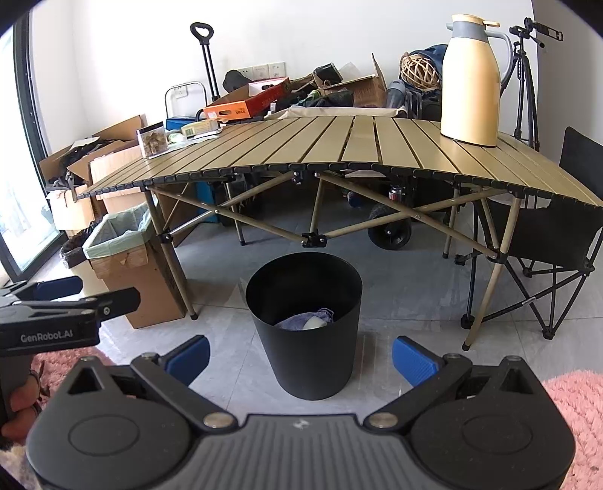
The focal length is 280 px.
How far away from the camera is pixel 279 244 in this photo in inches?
45.22

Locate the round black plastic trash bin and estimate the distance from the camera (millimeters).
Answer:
(307, 339), 456 millimeters

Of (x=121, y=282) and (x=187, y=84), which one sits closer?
(x=121, y=282)

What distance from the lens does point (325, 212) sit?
4.379 ft

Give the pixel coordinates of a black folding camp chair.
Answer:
[558,241]

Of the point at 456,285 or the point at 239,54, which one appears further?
the point at 239,54

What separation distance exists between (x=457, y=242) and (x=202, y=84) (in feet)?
5.012

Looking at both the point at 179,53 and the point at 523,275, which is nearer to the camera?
the point at 523,275

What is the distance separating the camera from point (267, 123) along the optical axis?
2.645ft

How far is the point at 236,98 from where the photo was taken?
1078 millimetres

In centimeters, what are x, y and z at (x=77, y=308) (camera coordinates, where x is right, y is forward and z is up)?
(-14.2, 13.2, -2.3)

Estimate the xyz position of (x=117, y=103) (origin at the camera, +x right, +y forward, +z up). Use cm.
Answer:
(-129.4, 135.8, 116.3)

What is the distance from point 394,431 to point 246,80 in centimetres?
153.5

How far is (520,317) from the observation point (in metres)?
0.704

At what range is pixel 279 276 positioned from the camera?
2.017ft

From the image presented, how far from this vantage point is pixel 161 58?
1162 millimetres

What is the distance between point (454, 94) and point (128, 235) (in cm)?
86.4

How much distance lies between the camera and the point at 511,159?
0.415m

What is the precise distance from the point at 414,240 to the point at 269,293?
0.728 m
